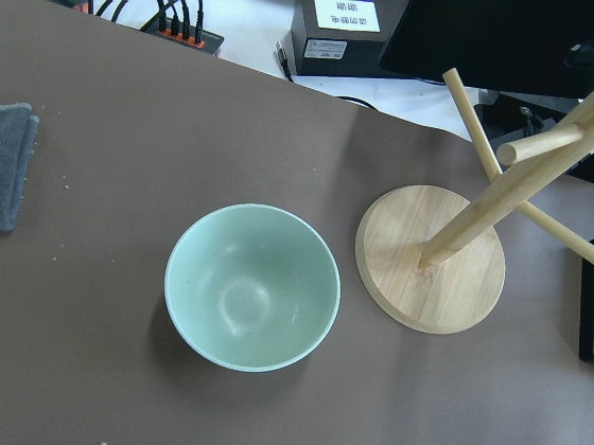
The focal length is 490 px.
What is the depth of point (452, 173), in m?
0.519
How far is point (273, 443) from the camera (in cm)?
39.1
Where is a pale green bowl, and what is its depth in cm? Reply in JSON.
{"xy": [254, 278], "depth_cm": 42.2}
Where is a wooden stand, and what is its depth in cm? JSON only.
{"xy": [430, 259], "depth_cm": 45.1}
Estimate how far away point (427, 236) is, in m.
0.473
